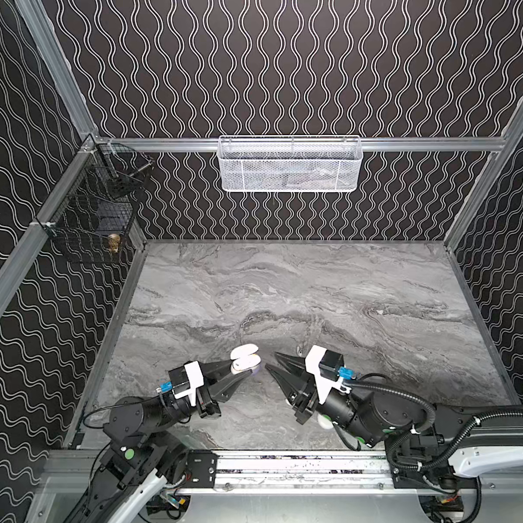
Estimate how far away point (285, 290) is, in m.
1.092
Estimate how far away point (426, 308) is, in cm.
104.7
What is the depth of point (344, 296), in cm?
107.7
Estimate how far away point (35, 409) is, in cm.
73.8
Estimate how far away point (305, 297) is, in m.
1.077
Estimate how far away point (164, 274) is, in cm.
113.9
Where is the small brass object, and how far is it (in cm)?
(114, 239), 83.4 cm
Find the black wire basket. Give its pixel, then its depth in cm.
(101, 194), 101.8 cm
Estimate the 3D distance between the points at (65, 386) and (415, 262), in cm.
114.8
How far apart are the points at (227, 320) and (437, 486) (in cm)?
67.7
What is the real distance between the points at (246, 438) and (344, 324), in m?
0.431
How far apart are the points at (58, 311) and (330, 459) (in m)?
0.762
